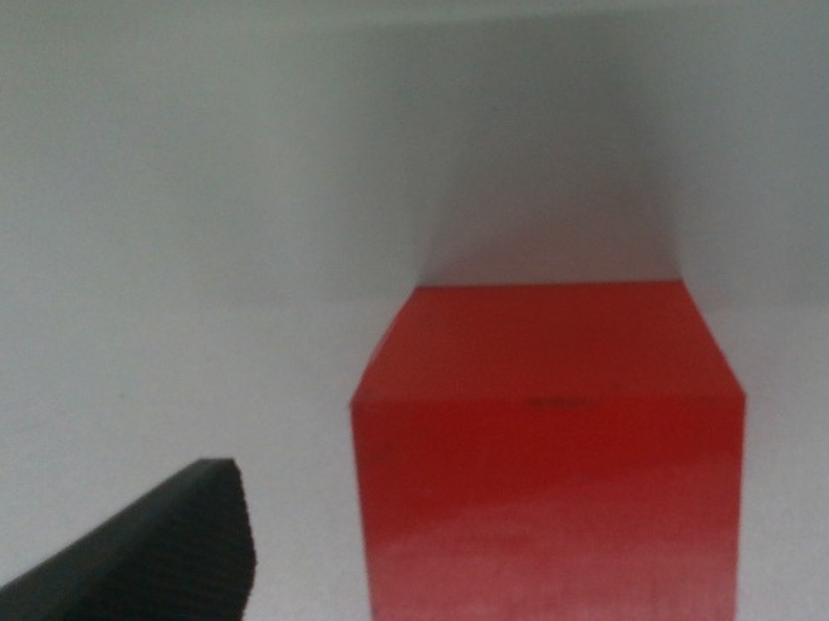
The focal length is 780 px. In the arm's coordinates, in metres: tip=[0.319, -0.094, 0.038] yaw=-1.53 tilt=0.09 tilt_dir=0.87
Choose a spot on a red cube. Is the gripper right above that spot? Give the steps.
Red cube: at (546, 430)
Spot straight below the gripper: (553, 502)
Gap right in the image ≈ 0.000 m
Gap up in the image ≈ 0.018 m
Image right, in the arm's axes = (cos(yaw), sin(yaw)) = (cos(-1.53), sin(-1.53)) = (0.041, -0.999)
Image up, in the arm's axes = (-sin(yaw), cos(yaw)) = (0.999, 0.041)
Move = gap right · image right + gap up · image up = 0.000 · (0.041, -0.999) + 0.018 · (0.999, 0.041) = (0.018, 0.001) m
New position = tip + move = (0.319, -0.094) + (0.018, 0.001) = (0.337, -0.093) m
Distance to move = √(0.018² + 0.001²) = 0.018 m
Lined up (within 0.02 m)? 0.018 < 0.02, so yes
